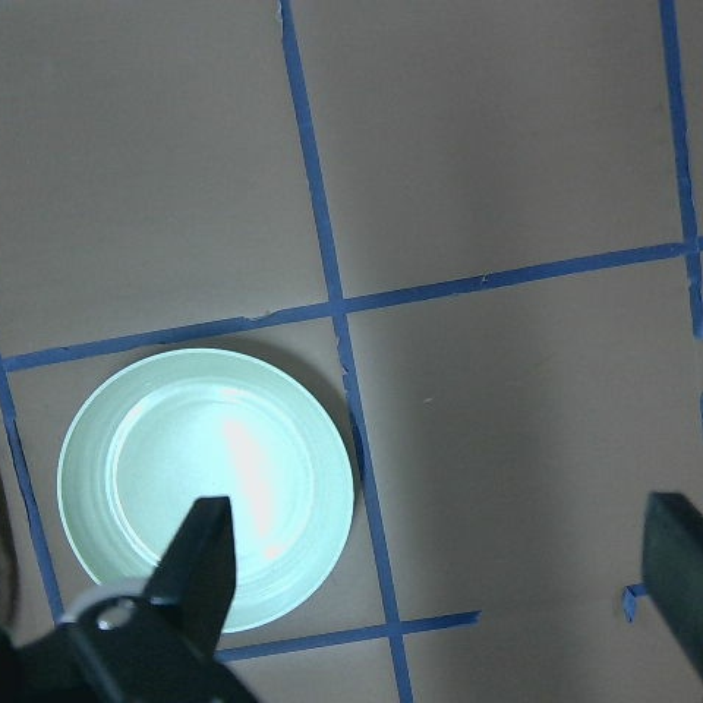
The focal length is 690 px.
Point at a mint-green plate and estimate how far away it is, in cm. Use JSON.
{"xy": [186, 425], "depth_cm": 46.9}
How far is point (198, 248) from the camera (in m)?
0.46
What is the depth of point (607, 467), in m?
0.48
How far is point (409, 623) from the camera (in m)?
0.50
